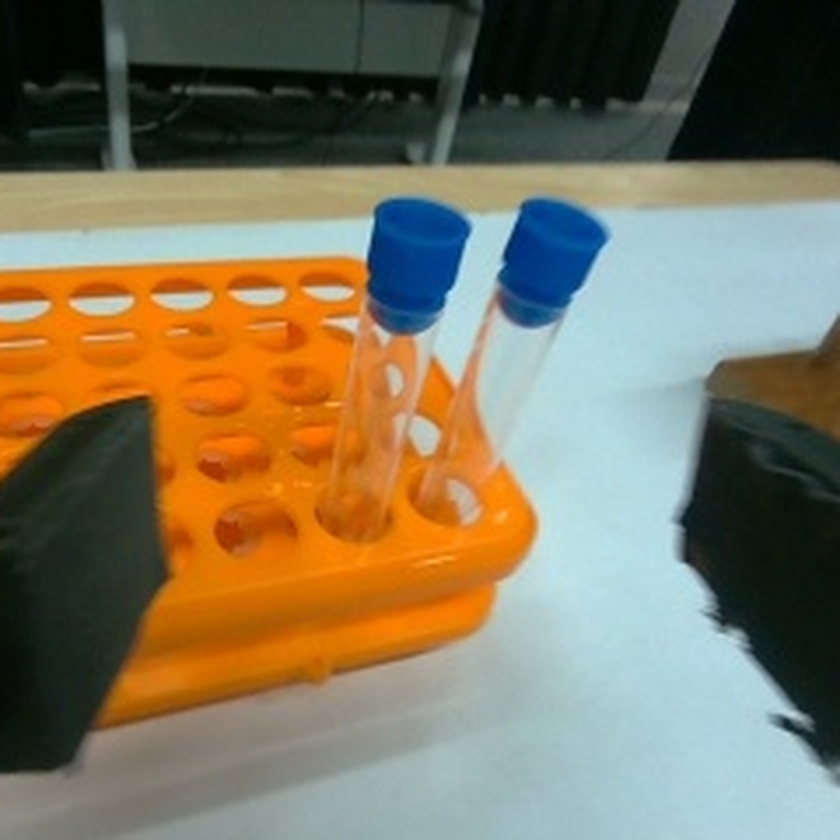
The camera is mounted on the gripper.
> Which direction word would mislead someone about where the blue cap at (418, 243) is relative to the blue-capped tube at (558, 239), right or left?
right
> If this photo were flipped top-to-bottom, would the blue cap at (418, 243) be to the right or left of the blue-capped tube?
left
